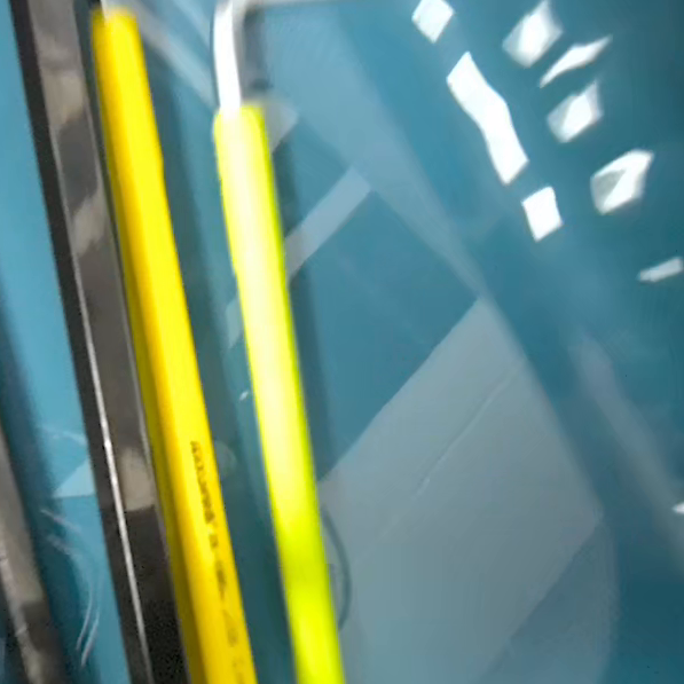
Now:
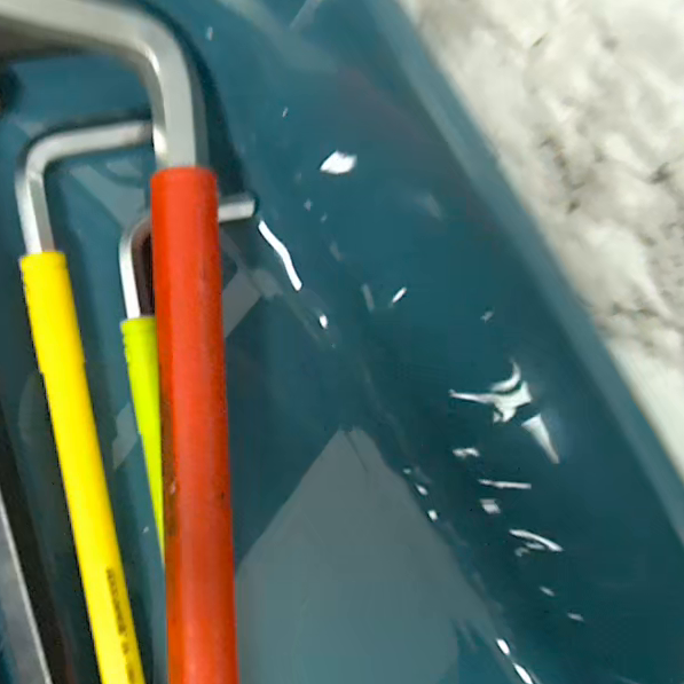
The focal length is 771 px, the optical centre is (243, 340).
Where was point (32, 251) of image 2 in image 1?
[104, 4]
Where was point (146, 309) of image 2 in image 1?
[248, 99]
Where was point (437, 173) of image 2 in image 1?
out of view
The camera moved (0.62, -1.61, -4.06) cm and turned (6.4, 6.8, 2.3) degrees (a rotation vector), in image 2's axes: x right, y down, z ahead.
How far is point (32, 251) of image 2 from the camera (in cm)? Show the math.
In image 1: (104, 4)
Lens distortion: small, but non-square pixels can throw off triangulation
Depth: about 16.2 cm
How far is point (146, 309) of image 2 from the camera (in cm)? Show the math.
In image 1: (248, 99)
Lens distortion: small, but non-square pixels can throw off triangulation
Depth: about 16.7 cm
